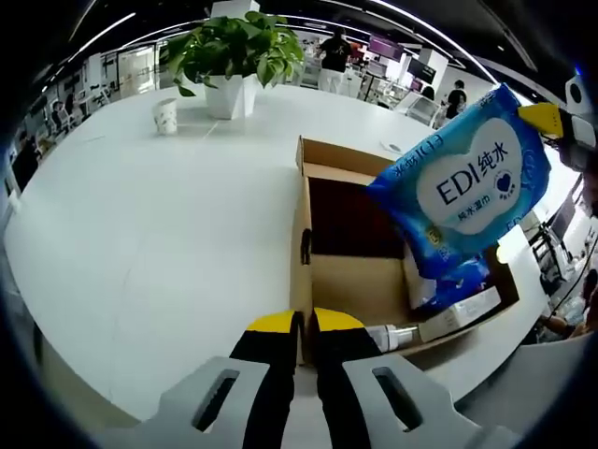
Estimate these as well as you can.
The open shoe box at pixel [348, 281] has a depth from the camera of 21 cm.
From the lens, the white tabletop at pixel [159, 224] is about 21 cm away.
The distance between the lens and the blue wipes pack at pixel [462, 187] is 12 cm.
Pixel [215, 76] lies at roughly 32 cm from the camera.
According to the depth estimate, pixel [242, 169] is 31 cm from the camera.
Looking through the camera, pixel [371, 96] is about 321 cm away.
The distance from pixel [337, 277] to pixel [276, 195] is 15 cm.
